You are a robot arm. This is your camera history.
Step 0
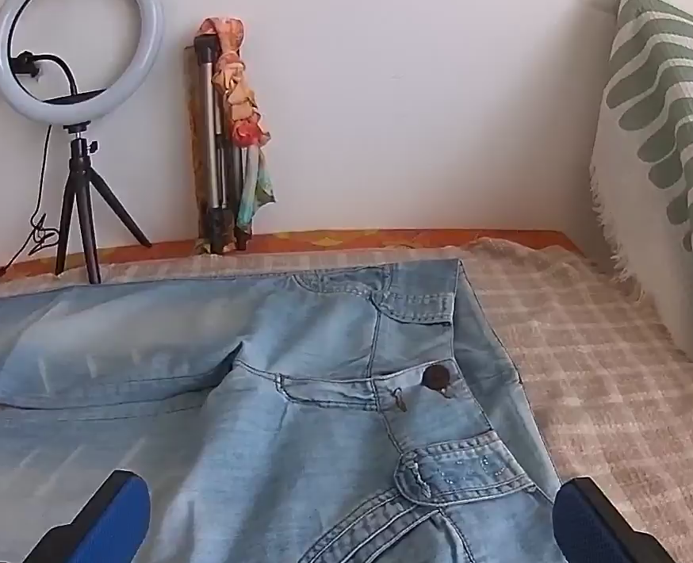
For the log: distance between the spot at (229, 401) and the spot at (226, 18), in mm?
483 mm
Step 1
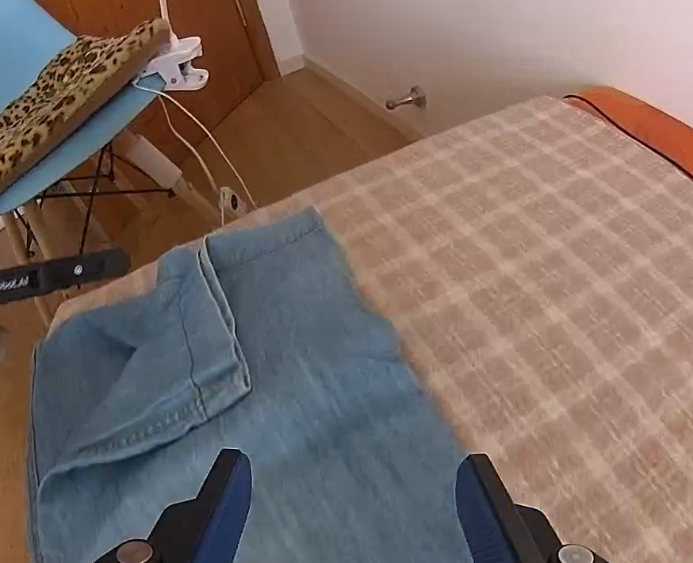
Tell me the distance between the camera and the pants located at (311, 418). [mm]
247 mm
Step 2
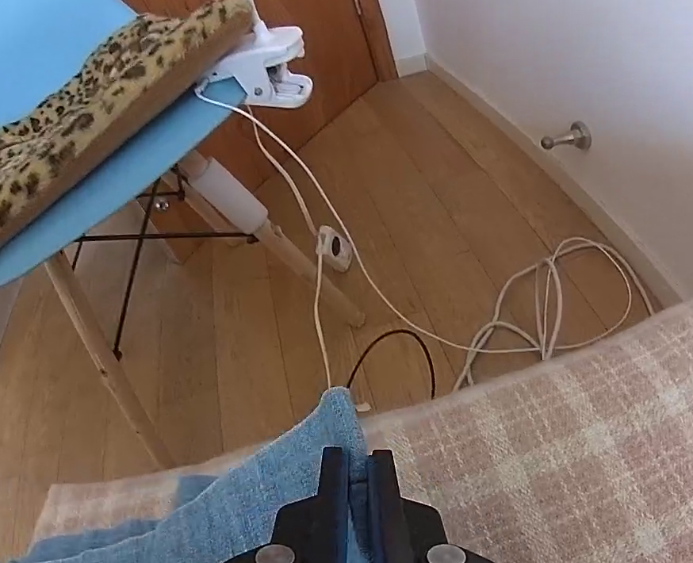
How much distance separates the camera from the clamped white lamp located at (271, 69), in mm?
420 mm
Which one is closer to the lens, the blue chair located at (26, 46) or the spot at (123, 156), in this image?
the spot at (123, 156)
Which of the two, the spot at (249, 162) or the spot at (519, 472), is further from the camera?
the spot at (249, 162)
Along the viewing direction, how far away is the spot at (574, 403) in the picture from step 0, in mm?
380 mm
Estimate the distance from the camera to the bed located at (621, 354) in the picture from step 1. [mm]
238 mm
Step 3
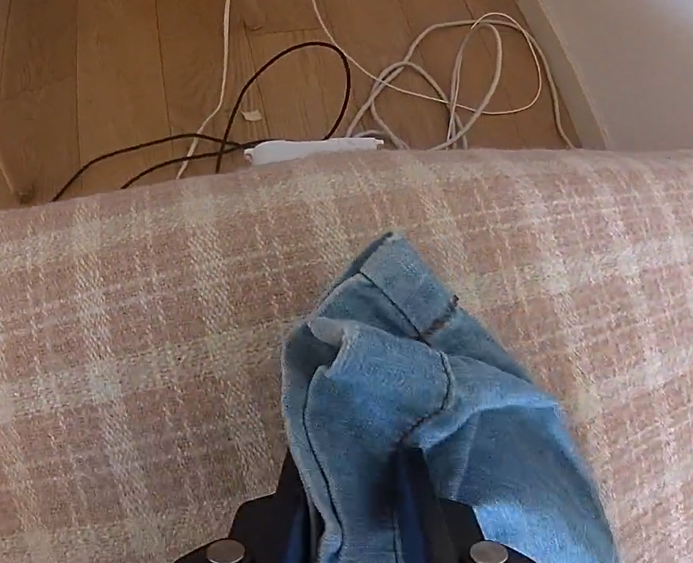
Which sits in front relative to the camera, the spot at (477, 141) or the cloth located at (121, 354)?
the cloth located at (121, 354)
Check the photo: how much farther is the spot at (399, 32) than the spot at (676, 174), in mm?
402 mm
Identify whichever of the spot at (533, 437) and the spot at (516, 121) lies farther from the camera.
the spot at (516, 121)
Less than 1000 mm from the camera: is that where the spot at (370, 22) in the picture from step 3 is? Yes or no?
yes
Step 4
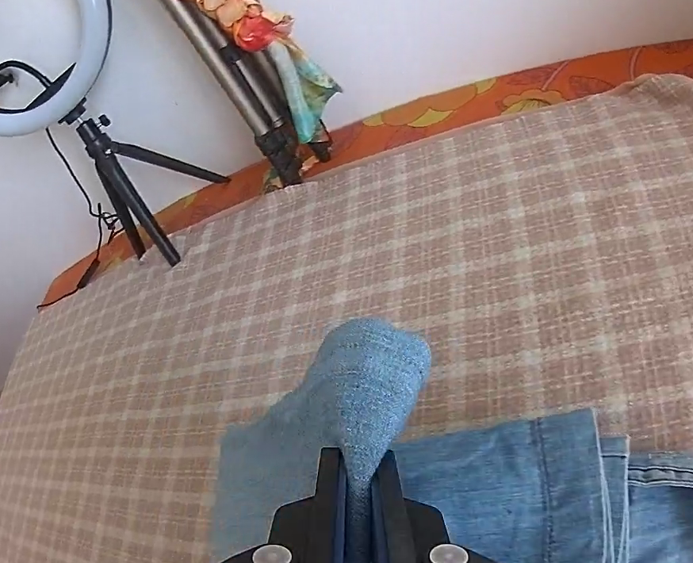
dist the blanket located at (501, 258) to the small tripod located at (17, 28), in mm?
568 mm
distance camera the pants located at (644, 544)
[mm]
161 mm
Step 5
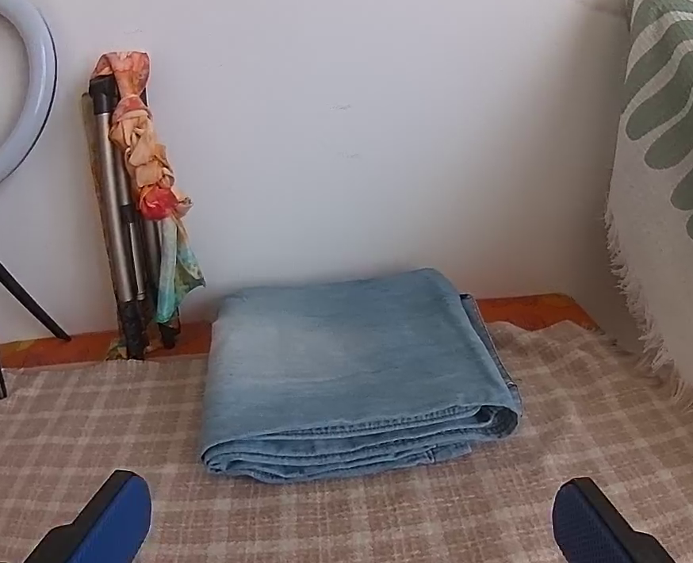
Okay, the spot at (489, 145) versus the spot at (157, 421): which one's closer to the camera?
the spot at (157, 421)
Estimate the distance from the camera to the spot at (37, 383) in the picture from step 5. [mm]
452 mm
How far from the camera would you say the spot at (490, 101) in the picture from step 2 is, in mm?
995 mm
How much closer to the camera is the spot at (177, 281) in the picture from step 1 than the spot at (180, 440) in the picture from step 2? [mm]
353 mm
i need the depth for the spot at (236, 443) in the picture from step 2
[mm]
655 mm
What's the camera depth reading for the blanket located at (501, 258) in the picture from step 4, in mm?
327 mm
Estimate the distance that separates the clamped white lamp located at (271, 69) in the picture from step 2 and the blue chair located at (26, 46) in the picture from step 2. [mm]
432 mm
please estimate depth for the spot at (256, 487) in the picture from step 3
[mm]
137 mm
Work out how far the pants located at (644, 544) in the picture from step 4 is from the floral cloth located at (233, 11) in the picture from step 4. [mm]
464 mm
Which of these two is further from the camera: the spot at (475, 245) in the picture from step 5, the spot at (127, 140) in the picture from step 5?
the spot at (475, 245) in the picture from step 5
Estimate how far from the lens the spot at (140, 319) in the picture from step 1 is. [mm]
318 mm
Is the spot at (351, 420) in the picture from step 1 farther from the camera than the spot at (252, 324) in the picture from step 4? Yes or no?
no
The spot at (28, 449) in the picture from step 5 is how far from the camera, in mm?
358 mm
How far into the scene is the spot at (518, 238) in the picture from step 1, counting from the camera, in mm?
317 mm
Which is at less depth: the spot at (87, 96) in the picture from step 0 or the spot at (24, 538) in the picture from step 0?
the spot at (24, 538) in the picture from step 0
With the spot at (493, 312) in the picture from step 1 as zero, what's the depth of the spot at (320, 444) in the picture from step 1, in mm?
-43 mm
